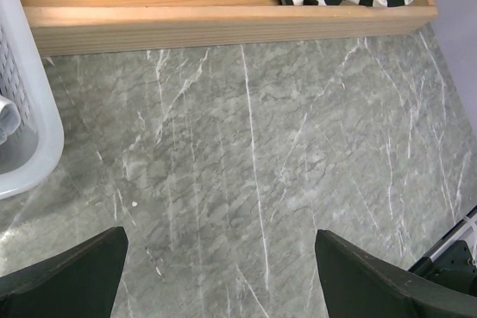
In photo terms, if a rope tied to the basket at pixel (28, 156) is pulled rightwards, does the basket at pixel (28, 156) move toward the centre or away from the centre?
toward the centre
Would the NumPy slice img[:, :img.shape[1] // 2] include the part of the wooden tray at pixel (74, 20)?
yes
